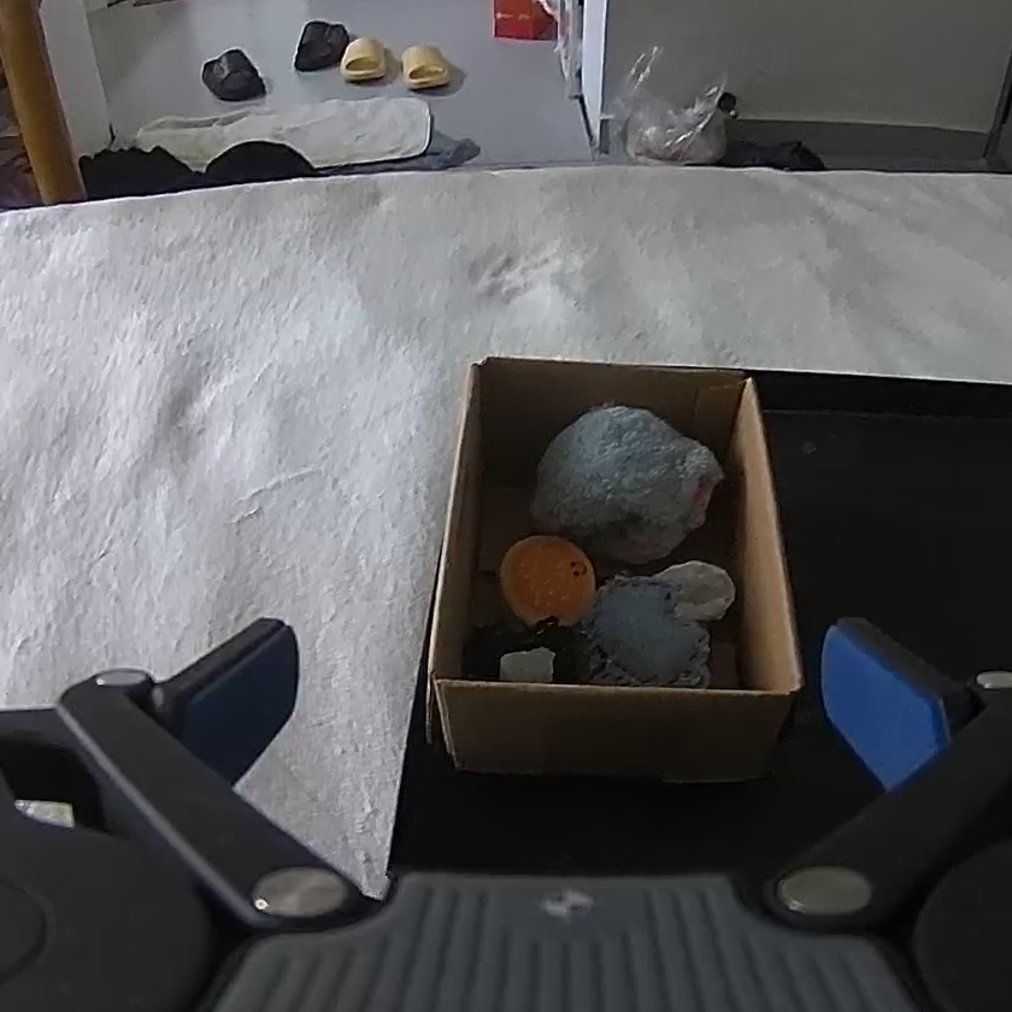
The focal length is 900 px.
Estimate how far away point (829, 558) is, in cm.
46.5
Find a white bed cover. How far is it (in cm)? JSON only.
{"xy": [28, 453], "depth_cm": 52.5}
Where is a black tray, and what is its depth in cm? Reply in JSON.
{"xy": [945, 513], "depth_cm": 48.8}
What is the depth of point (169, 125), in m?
1.718
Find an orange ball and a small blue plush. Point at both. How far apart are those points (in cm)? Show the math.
Orange ball: at (543, 572), depth ≈ 42.4 cm
Small blue plush: at (623, 486), depth ≈ 41.5 cm
Difference in the image plane ≈ 5.6 cm
Depth difference = 42.4 − 41.5 = 0.9 cm
Total distance = √(difference in the image plane² + depth difference²) = √(5.6² + 0.9²) = 5.7 cm
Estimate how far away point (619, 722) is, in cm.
32.9
